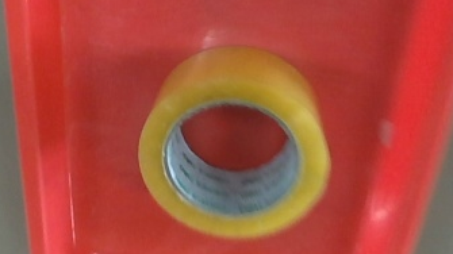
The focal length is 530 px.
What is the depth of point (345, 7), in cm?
30.9
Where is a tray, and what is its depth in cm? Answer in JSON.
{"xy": [34, 100], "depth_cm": 33.2}
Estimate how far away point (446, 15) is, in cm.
28.5
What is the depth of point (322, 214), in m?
0.374
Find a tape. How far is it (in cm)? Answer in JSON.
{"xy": [234, 161], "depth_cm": 36.6}
